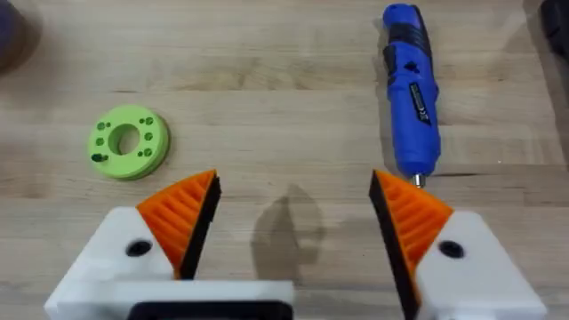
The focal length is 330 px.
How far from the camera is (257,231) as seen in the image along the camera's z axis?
358 millimetres

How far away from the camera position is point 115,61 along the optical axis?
42.6 cm

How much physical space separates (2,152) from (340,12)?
18.09 inches

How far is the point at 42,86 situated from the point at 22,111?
39 millimetres

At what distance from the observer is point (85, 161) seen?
0.392 meters

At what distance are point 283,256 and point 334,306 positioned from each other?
7.3cm

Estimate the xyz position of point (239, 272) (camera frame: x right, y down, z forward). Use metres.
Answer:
(-0.052, 0.126, 0.349)

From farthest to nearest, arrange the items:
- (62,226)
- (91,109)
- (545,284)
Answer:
(91,109), (62,226), (545,284)

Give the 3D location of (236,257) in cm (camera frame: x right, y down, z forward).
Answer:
(-5.7, 11.1, 35.3)

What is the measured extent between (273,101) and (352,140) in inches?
4.17

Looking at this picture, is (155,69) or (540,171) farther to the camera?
(155,69)

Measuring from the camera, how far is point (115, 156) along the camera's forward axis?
36.8 centimetres

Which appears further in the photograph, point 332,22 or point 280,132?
point 332,22

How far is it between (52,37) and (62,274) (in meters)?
0.312

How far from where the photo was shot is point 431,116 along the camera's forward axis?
336 mm

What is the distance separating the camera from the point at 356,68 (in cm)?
40.1

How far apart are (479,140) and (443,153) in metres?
0.045

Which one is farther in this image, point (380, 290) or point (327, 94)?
point (327, 94)

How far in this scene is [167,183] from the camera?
378 millimetres

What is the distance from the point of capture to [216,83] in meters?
0.408

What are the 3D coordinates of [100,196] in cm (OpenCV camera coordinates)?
(-21.9, 4.8, 38.0)

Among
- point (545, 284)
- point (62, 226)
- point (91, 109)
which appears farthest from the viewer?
point (91, 109)

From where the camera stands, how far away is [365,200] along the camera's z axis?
36.0 centimetres
